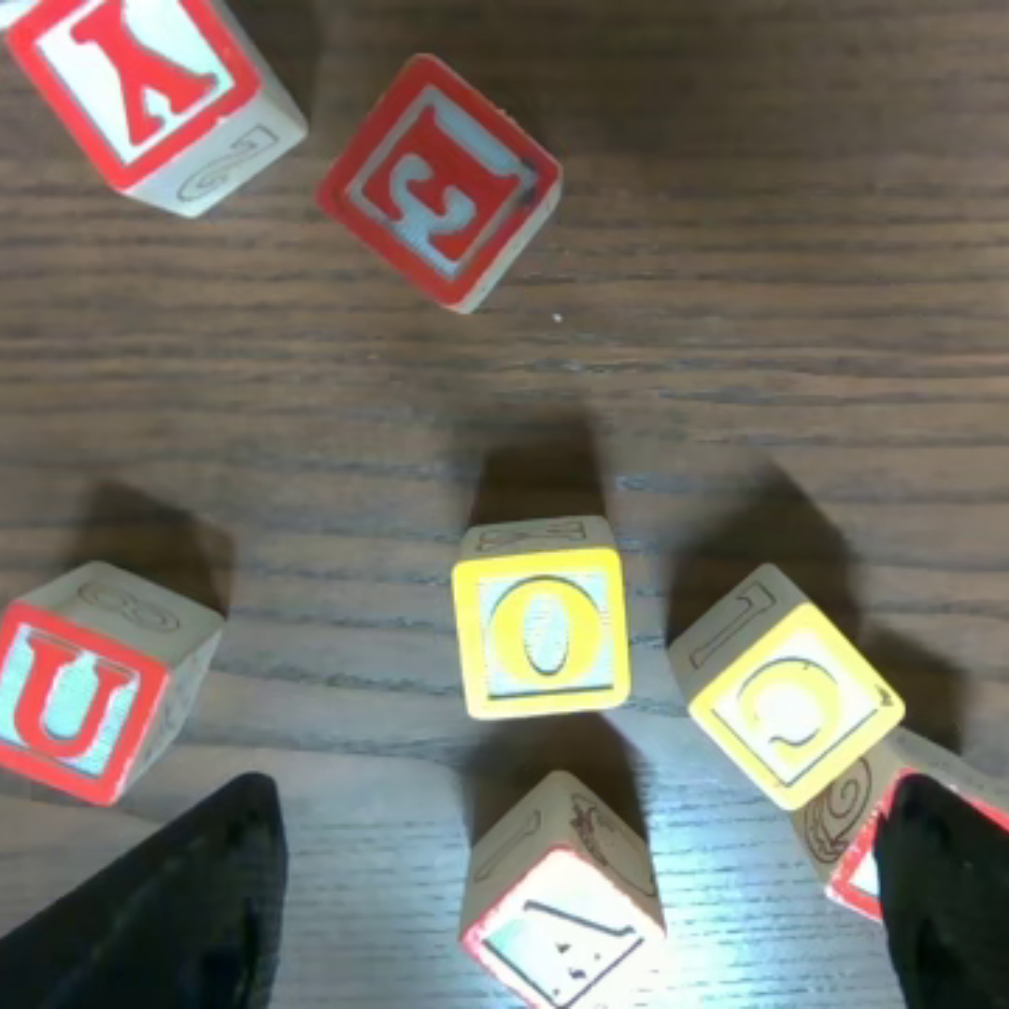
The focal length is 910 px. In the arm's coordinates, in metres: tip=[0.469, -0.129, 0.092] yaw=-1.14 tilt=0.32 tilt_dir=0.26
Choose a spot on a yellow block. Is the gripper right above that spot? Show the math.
Yellow block: at (533, 575)
Spot straight below the gripper: (549, 645)
Gap right in the picture: about -0.002 m
Gap up in the picture: about 0.012 m
Picture right, in the arm's axes = (cos(yaw), sin(yaw)) = (cos(-1.14), sin(-1.14)) = (0.418, -0.909)
Picture up, in the arm's axes = (-sin(yaw), cos(yaw)) = (0.909, 0.418)
Move = gap right * picture right + gap up * picture up = -0.002 * (0.418, -0.909) + 0.012 * (0.909, 0.418) = (0.010, 0.007) m
Goal = tip + move = (0.469, -0.129) + (0.010, 0.007) = (0.479, -0.122) m
Distance to move = sqrt(0.010^2 + 0.007^2) = 0.012 m
Lined up (within 0.02 m)? 0.012 < 0.02, so yes
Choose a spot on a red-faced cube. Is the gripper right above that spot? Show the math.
Red-faced cube: at (105, 646)
Spot straight below the gripper: (549, 645)
Gap right in the picture: about -0.076 m
Gap up in the picture: about -0.001 m
Picture right, in the arm's axes = (cos(yaw), sin(yaw)) = (cos(-1.14), sin(-1.14)) = (0.418, -0.909)
Picture up, in the arm's axes = (-sin(yaw), cos(yaw)) = (0.909, 0.418)
Move = gap right * picture right + gap up * picture up = -0.076 * (0.418, -0.909) + (-0.001) * (0.909, 0.418) = (-0.033, 0.069) m
Goal = tip + move = (0.469, -0.129) + (-0.033, 0.069) = (0.436, -0.060) m
Distance to move = sqrt((-0.033)^2 + 0.069^2) = 0.076 m
Lined up (within 0.02 m)? 0.076 >= 0.02, so no
